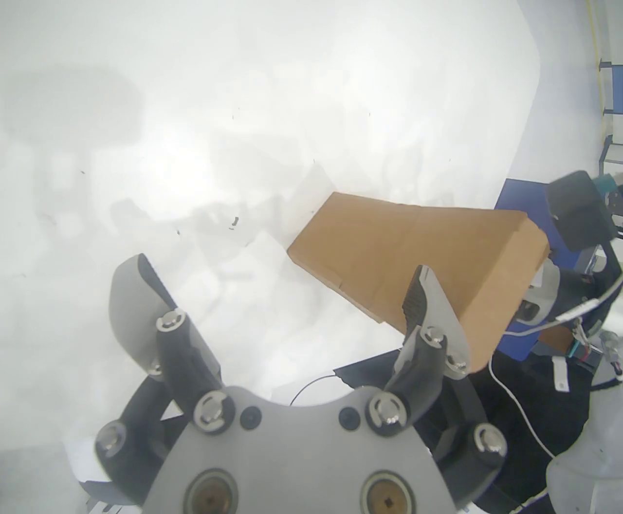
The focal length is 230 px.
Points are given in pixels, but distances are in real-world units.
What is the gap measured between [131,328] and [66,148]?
12.8 cm

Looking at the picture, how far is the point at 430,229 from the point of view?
151 millimetres

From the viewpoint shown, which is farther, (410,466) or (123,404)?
(123,404)

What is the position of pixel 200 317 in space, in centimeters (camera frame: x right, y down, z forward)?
(-9.1, 5.4, 20.7)

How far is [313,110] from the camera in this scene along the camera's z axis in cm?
19.3

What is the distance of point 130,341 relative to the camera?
0.072 metres

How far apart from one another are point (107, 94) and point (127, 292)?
12.8cm

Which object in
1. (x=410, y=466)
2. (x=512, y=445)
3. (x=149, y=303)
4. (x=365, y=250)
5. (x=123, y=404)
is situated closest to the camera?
(x=410, y=466)

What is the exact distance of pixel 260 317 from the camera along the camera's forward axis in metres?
0.244

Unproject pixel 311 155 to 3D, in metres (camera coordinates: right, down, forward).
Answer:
(0.008, -0.091, 0.207)

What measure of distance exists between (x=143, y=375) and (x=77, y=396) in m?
0.049

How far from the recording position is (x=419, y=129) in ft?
0.874

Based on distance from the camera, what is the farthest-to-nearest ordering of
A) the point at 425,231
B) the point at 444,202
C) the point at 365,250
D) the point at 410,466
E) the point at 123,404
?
the point at 444,202, the point at 123,404, the point at 365,250, the point at 425,231, the point at 410,466

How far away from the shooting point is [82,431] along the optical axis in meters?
0.183

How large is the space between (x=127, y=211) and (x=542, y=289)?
0.351 m

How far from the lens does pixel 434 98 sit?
0.262 metres

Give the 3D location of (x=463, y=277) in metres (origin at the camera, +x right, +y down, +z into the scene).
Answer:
(0.088, 0.011, 0.125)

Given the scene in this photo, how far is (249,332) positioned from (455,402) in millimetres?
203

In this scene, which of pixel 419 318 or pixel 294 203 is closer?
pixel 419 318

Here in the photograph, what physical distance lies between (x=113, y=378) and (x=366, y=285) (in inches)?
8.60

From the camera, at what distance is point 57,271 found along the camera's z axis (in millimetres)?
141

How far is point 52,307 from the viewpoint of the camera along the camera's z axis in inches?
5.74
